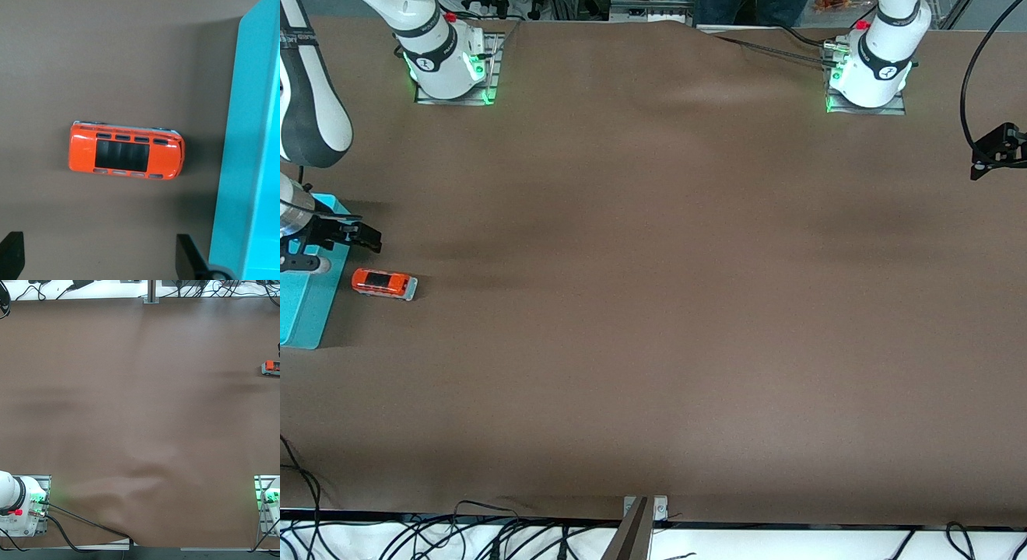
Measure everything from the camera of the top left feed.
> For the bus located at column 125, row 150, what's the left/right correction for the gripper? (Unit: centimetres) No need to be exact. Say it as you would aloud.
Right: two centimetres.
> Compute the depth of the bus located at column 125, row 150 in camera coordinates. (Unit: centimetres) No need to be exact. Say it as you would aloud.
Twenty-five centimetres.
